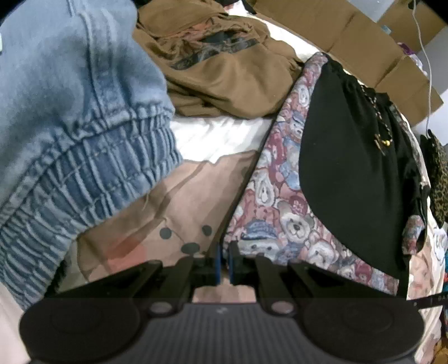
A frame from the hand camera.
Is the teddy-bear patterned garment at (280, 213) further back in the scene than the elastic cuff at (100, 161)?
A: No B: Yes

B

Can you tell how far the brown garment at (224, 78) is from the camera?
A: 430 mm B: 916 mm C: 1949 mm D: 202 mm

D

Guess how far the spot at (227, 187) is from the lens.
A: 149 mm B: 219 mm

B

